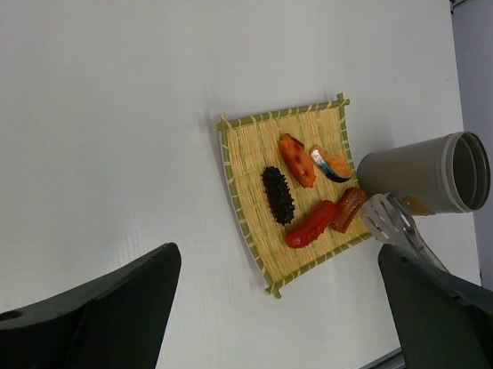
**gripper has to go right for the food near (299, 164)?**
Yes

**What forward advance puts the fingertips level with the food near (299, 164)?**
9.8 in

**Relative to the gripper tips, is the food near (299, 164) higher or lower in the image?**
Higher

